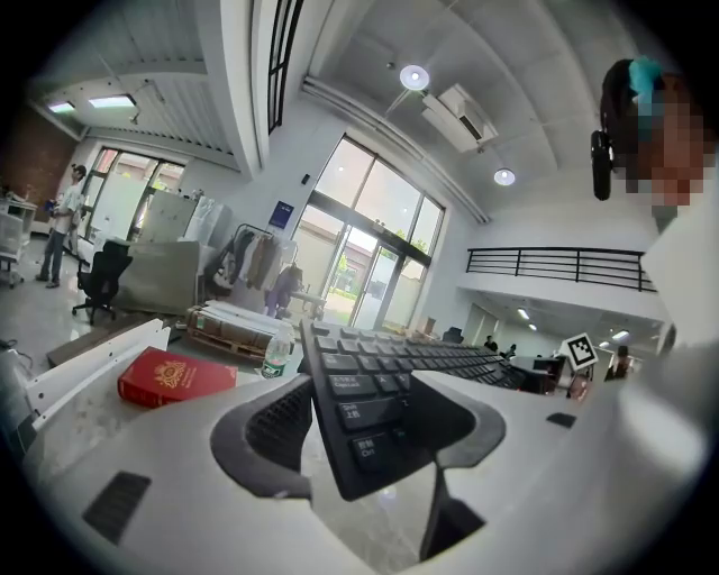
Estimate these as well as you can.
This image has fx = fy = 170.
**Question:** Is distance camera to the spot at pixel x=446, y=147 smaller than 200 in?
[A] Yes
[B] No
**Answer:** [A]

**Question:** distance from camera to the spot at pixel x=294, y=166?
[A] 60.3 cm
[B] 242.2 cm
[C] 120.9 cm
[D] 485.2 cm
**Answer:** [B]

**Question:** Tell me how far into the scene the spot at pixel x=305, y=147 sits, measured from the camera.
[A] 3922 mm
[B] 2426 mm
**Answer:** [B]

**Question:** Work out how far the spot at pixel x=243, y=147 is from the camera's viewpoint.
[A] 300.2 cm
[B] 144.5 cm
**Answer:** [B]

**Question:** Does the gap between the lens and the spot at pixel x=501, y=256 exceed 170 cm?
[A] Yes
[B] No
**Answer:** [A]

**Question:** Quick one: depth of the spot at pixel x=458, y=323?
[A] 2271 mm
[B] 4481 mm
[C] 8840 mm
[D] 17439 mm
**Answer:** [B]

